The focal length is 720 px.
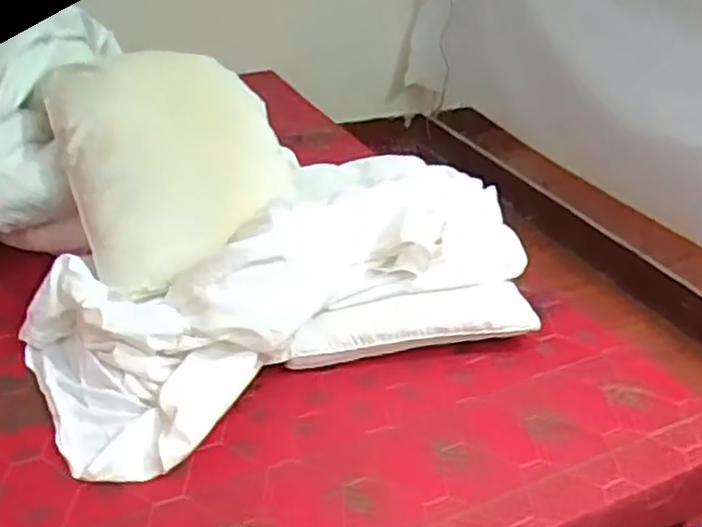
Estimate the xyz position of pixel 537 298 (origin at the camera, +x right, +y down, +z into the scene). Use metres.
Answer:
(0.334, 0.062, 1.293)

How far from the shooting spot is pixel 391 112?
2.261m

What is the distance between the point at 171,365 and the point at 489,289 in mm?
514

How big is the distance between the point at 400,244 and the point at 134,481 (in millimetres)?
520

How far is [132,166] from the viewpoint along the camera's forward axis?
3.871ft

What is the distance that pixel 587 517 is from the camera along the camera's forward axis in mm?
927

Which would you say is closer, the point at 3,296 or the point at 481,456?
the point at 481,456

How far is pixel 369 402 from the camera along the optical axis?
3.539ft

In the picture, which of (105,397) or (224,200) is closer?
(105,397)

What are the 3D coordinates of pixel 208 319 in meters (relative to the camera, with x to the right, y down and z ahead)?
(-0.209, 0.082, 1.056)

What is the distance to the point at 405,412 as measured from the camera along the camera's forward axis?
1.079 metres

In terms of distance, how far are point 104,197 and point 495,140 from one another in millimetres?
1551

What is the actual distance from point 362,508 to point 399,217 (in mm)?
458

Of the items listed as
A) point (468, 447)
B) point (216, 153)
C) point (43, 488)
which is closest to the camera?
point (43, 488)

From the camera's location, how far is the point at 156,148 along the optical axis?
1.198 meters

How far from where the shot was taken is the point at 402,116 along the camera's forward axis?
7.545 feet

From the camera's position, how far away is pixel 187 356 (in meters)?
1.054

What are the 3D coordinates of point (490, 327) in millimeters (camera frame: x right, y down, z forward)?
(226, 104, 1165)

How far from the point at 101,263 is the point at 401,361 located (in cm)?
51.3

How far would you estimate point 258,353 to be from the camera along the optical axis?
1060 millimetres

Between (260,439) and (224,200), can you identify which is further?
(224,200)

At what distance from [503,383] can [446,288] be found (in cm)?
17.5

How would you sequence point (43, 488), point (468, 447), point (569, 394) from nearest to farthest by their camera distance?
point (43, 488)
point (468, 447)
point (569, 394)
